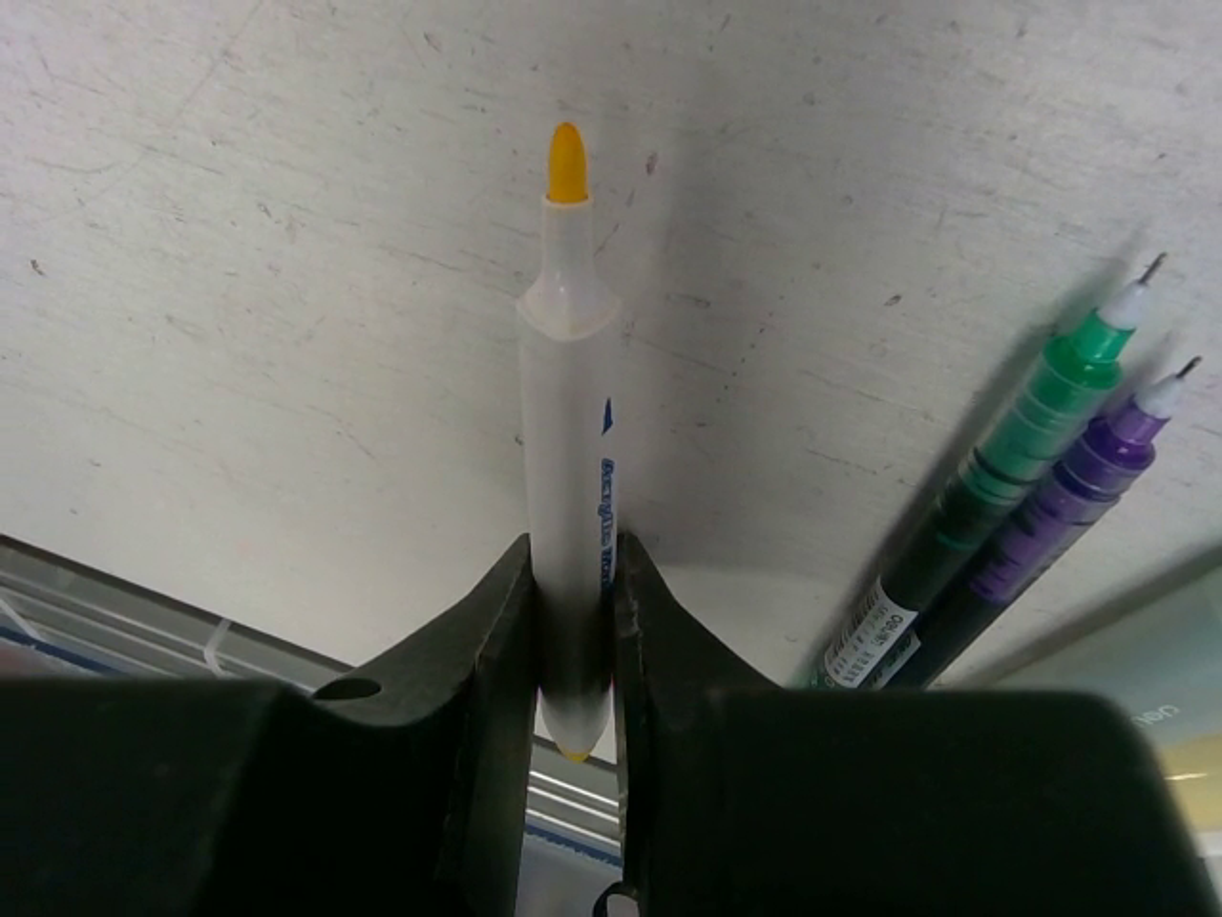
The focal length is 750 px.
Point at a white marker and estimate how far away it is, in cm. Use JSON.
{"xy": [566, 314], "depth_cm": 9.0}
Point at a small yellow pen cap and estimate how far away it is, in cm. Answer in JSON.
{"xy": [566, 161], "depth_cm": 8.4}
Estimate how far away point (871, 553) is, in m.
0.130
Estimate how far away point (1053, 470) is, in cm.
9.9
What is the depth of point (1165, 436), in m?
0.097
